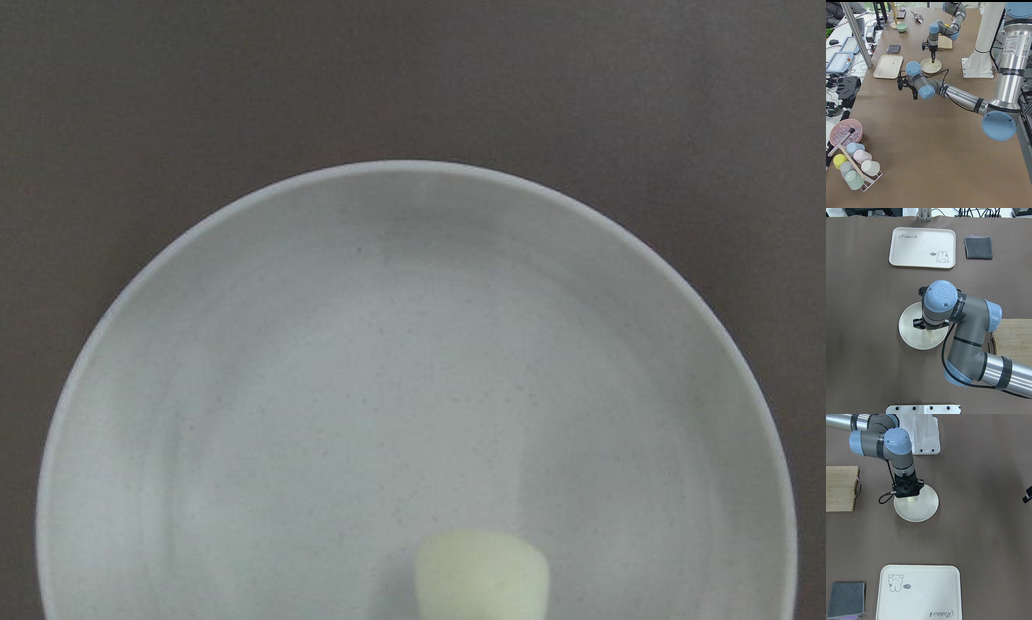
<question>How far does the camera sit from the bun @ column 483, row 588?</question>
<answer>The bun @ column 483, row 588 is at a depth of 0.169 metres.</answer>
<question>depth of pixel column 678, row 54</question>
<answer>The distance from the camera to pixel column 678, row 54 comes out to 0.185 metres.</answer>
<question>Could you work out the distance between the bun @ column 483, row 588 and pixel column 649, row 392?</question>
<answer>Measured point to point, the bun @ column 483, row 588 and pixel column 649, row 392 are 0.070 metres apart.</answer>
<question>Tell me the distance between pixel column 530, row 60 and pixel column 779, row 230.</question>
<answer>The distance separating pixel column 530, row 60 and pixel column 779, row 230 is roughly 0.088 metres.</answer>
<question>How far is pixel column 557, row 324 located from pixel column 426, row 359?</question>
<answer>Pixel column 557, row 324 and pixel column 426, row 359 sit about 0.040 metres from each other.</answer>
<question>What distance separates pixel column 530, row 60 from the camera?</question>
<answer>The distance between the lens and pixel column 530, row 60 is 0.190 metres.</answer>
<question>How far off is pixel column 557, row 324 from whoever took this picture?</question>
<answer>In this image, the depth of pixel column 557, row 324 is roughly 0.184 metres.</answer>
<question>Where along the depth axis is pixel column 103, row 519, counting from the camera?</question>
<answer>The distance between the lens and pixel column 103, row 519 is 0.183 metres.</answer>
